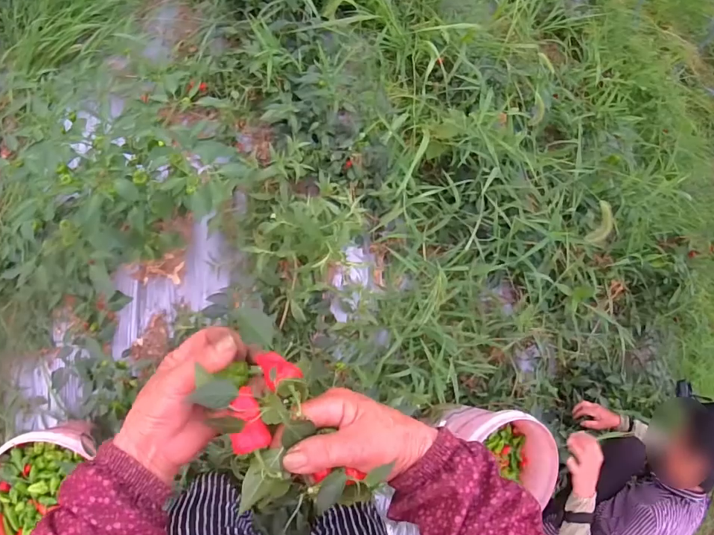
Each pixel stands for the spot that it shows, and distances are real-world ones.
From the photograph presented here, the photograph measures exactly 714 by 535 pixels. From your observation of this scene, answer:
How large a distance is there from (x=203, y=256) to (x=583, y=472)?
1.108m

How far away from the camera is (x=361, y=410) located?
32.0 cm

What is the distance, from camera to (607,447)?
3.880ft

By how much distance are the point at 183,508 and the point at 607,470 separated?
1239 mm

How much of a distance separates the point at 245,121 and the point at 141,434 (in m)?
1.089

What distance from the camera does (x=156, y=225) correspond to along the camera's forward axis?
1.179 metres

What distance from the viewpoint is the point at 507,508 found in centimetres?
30.9

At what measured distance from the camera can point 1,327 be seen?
0.964 m

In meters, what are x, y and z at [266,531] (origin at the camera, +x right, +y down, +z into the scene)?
(-0.149, 0.482, 0.729)

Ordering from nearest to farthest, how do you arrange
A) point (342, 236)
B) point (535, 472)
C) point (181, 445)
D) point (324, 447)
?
point (324, 447) < point (181, 445) < point (342, 236) < point (535, 472)

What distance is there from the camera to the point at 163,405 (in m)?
0.307

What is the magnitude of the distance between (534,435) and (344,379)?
549 millimetres

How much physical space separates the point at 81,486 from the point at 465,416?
98.8 cm

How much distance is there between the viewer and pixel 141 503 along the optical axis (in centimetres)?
28.4

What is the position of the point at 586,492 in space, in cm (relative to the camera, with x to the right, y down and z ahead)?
(58.1, 49.6, 90.8)

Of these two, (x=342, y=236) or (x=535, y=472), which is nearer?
(x=342, y=236)

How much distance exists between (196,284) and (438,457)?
1004mm

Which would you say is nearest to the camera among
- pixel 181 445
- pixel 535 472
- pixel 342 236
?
pixel 181 445

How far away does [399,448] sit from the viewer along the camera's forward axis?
0.309 meters

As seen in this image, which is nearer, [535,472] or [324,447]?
[324,447]

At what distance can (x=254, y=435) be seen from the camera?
283mm

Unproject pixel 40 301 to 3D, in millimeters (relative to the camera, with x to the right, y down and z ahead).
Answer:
(-788, 65, 958)

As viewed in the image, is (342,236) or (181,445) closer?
(181,445)
